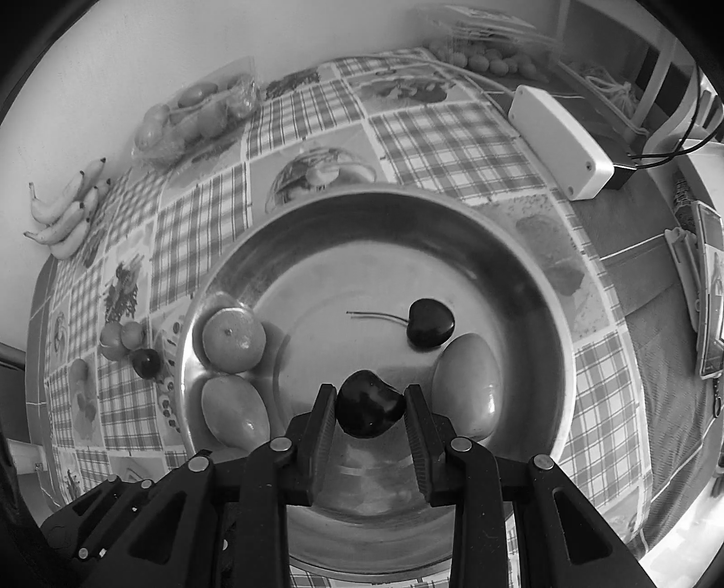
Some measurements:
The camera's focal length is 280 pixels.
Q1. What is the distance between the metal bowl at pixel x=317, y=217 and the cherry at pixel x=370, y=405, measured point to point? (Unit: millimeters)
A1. 122

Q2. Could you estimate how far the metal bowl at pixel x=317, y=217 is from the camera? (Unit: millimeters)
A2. 169

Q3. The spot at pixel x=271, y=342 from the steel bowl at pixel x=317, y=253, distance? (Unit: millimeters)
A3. 67

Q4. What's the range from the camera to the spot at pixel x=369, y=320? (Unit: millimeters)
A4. 172

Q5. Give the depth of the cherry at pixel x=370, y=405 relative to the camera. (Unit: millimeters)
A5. 108

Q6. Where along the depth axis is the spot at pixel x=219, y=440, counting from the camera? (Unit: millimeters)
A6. 140

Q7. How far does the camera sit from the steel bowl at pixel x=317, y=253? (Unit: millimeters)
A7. 182

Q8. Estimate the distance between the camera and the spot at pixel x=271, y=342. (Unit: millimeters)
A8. 177

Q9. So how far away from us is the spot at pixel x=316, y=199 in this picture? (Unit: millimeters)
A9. 161

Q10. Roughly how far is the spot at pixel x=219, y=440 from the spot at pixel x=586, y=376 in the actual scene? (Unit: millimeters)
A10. 238

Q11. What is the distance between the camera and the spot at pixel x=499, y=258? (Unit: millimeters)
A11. 143

